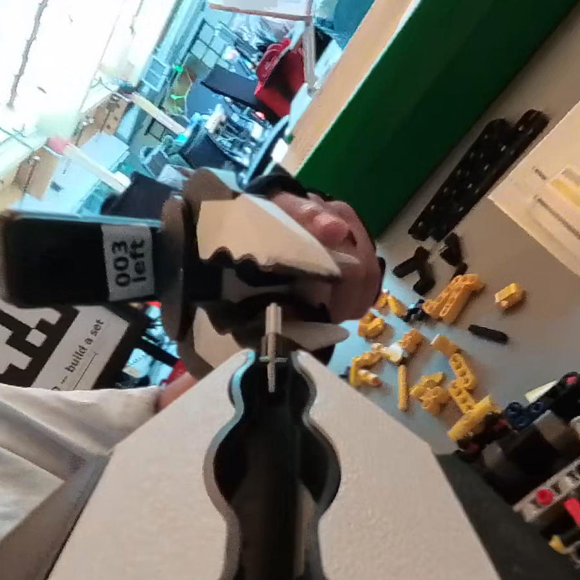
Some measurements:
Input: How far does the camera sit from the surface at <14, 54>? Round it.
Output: Around 221 in
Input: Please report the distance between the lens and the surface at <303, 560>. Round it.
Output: Around 12 in
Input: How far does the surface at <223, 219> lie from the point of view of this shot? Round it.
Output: Around 9 in
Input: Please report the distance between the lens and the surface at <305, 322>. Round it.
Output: Around 9 in
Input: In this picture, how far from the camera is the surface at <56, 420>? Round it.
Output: Around 18 in
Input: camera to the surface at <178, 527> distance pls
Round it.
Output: Around 3 in
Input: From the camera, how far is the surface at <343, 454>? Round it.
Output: Around 4 in
